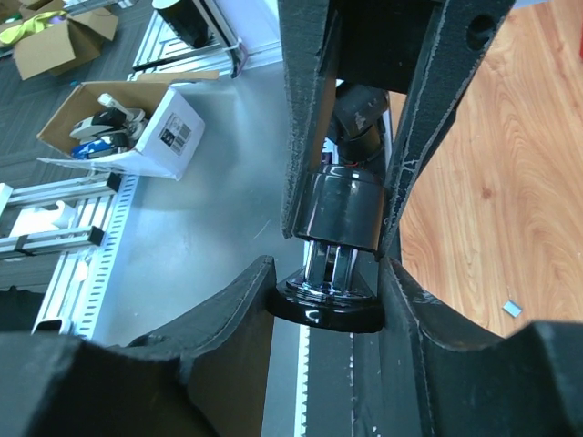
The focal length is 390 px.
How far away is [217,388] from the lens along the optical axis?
0.07 meters

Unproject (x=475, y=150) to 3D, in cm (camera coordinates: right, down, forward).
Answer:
(25.5, -9.4, 51.9)

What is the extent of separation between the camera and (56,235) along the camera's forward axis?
0.72 metres

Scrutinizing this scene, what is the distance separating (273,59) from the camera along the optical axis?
0.77m

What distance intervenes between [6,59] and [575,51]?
13.370ft

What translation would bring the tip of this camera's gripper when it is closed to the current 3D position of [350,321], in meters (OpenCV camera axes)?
(0.010, 0.012, -0.041)

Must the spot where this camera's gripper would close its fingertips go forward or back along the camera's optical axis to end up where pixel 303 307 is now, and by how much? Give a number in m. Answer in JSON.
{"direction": "back", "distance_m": 0.040}

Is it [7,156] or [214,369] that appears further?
[7,156]

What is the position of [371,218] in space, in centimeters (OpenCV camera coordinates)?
(2.4, 0.0, 11.6)

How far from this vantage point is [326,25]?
113mm

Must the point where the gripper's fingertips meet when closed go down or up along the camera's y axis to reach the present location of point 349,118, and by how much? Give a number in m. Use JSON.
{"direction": "up", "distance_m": 0.137}

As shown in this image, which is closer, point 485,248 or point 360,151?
point 485,248

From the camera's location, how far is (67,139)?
774mm

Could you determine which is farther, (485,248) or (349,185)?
(485,248)

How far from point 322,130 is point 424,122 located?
1.33 inches

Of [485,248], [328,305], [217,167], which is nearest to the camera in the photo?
[328,305]

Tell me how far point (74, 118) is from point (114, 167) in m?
0.16

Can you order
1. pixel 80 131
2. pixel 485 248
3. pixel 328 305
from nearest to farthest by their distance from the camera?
pixel 328 305, pixel 485 248, pixel 80 131

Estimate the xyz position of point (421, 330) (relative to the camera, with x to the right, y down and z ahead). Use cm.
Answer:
(2.5, 2.2, 7.4)

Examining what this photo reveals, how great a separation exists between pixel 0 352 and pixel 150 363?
0.01 metres

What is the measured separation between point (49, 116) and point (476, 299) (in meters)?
2.96

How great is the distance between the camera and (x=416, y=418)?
0.227 feet

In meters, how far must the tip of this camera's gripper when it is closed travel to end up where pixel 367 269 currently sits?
0.30

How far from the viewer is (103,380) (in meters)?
0.04

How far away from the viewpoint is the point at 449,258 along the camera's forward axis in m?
0.47

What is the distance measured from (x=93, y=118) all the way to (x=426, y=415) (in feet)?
2.57

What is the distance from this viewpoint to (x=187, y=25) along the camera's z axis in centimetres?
83.6
